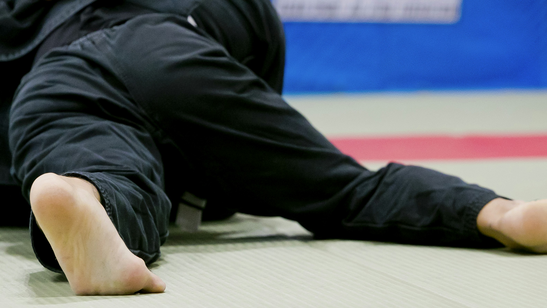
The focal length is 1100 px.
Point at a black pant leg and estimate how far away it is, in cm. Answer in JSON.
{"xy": [282, 149], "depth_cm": 183.3}
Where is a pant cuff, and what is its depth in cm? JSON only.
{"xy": [473, 220], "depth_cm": 180.4}
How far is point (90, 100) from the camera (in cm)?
174.4
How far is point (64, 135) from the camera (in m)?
1.69
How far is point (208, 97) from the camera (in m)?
1.79
